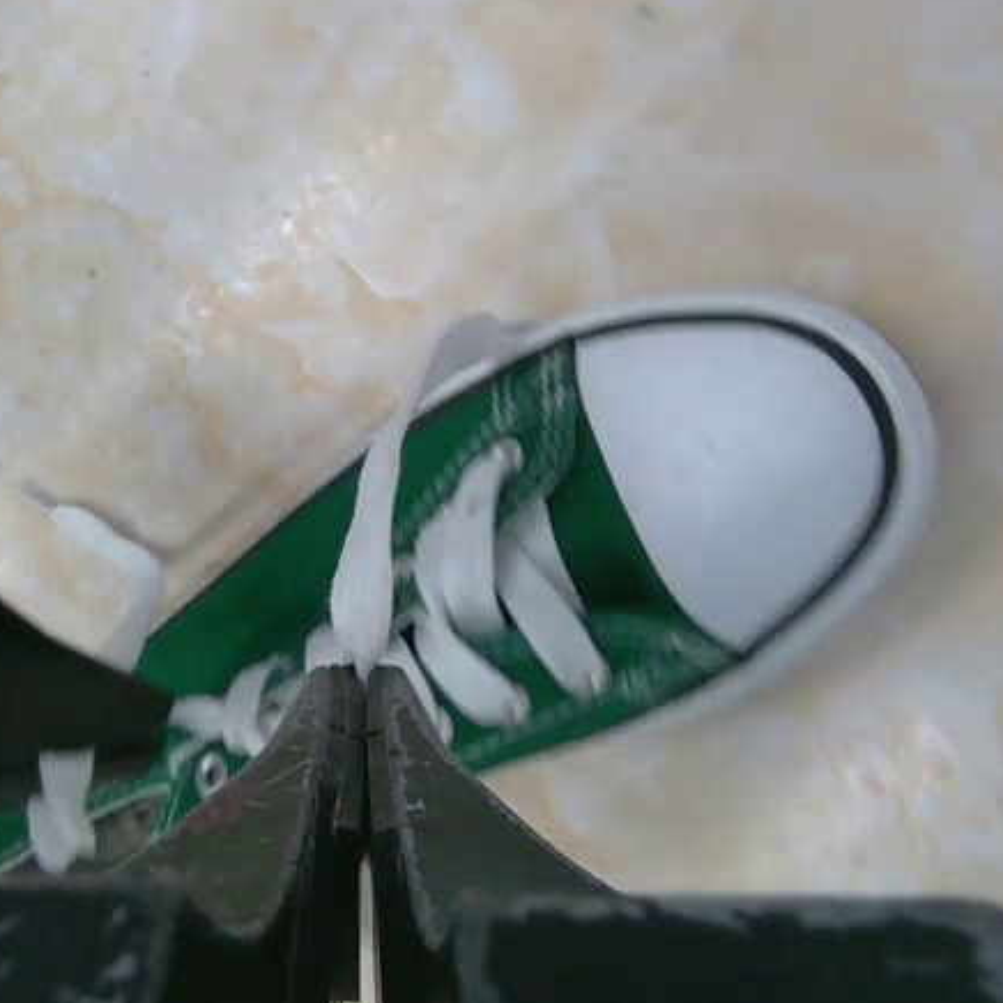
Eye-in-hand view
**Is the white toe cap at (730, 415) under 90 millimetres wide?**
yes

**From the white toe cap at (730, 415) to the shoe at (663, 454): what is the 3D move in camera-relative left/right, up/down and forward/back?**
12 millimetres left, 7 millimetres down, 5 millimetres forward

